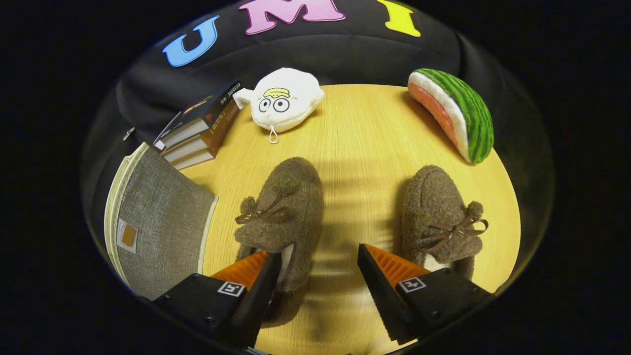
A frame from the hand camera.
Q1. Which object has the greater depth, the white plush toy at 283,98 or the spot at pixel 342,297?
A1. the white plush toy at 283,98

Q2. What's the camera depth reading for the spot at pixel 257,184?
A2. 0.263 meters

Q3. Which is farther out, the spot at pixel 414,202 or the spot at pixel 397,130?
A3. the spot at pixel 397,130

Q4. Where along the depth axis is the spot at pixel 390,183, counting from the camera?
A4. 0.223 meters

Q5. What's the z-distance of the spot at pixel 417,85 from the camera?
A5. 0.247 meters

